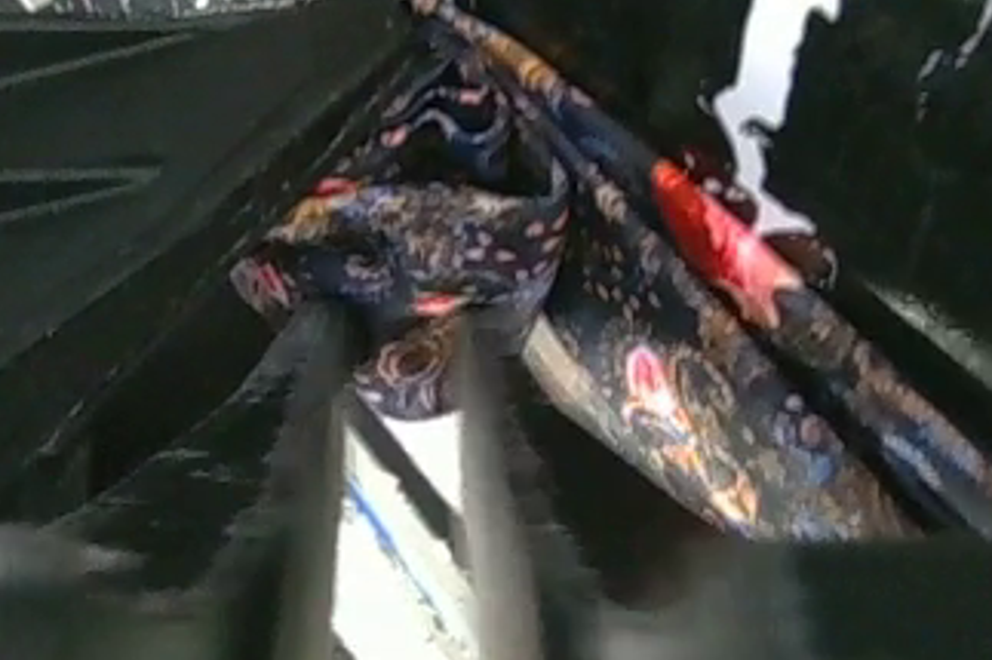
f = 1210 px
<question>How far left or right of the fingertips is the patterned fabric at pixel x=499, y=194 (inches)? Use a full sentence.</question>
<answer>Relative to the jaws, the side-to-side position of the patterned fabric at pixel x=499, y=194 is 0.5 inches right.</answer>
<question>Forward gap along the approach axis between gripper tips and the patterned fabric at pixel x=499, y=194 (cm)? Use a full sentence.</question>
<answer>Along where the gripper points, the separation between its tips and the patterned fabric at pixel x=499, y=194 is 1.2 centimeters.</answer>
